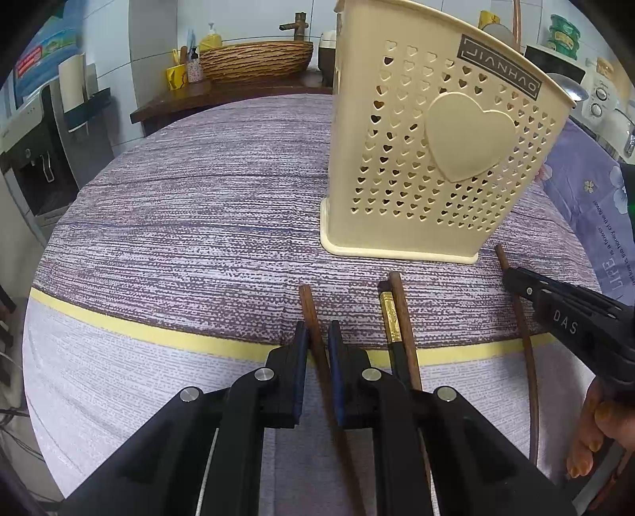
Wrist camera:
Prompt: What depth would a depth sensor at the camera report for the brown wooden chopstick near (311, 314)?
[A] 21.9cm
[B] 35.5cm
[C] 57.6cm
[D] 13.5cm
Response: D

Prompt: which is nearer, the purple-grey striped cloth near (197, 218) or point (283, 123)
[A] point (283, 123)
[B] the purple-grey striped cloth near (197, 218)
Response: B

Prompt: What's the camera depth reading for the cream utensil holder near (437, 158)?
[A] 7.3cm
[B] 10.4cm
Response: B

